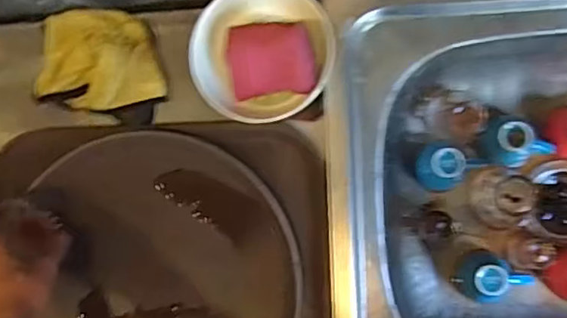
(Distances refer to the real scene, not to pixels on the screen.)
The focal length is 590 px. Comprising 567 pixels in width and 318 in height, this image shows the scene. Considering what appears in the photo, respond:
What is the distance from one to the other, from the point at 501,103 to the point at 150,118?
0.44 meters

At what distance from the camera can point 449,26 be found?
0.66 m

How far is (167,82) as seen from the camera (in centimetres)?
71.8

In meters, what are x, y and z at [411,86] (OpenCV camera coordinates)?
(0.158, -0.089, 0.726)

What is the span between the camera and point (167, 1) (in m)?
0.72

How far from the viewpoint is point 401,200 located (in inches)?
29.18

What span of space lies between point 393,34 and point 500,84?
0.606ft

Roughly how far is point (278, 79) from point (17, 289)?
31.5 centimetres

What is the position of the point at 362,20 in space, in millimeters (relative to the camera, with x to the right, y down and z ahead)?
(86, -150, 644)

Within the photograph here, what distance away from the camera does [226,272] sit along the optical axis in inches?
26.89

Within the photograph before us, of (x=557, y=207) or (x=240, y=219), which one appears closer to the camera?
(x=240, y=219)

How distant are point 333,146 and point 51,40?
35.9 cm

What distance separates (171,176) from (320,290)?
0.21 meters

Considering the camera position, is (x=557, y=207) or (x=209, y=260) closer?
(x=209, y=260)

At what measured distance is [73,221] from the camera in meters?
0.68

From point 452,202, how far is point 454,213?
0.57 inches

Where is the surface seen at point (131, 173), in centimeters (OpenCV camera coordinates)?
(-17.5, 1.7, 68.7)

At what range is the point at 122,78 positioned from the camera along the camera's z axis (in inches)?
26.71

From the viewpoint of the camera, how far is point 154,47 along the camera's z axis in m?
0.72

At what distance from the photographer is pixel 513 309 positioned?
0.73 meters
